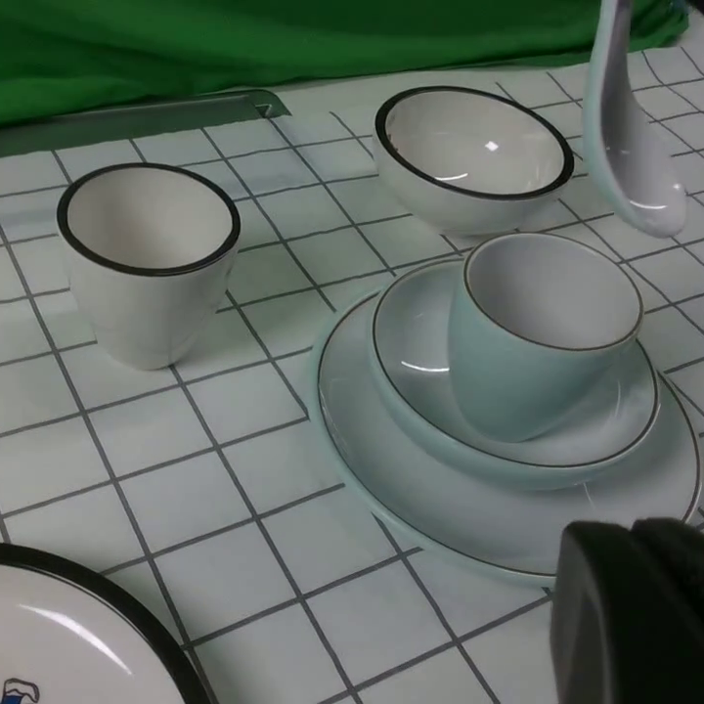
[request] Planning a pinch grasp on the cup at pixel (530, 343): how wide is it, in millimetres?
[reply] 92 millimetres, roughly.
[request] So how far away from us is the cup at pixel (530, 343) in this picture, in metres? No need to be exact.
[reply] Close to 0.35 metres.
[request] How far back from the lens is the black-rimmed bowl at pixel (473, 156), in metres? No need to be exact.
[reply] It's 0.54 metres away.
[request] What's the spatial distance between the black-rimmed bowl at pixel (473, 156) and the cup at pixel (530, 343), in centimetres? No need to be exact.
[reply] Estimated: 22 centimetres.
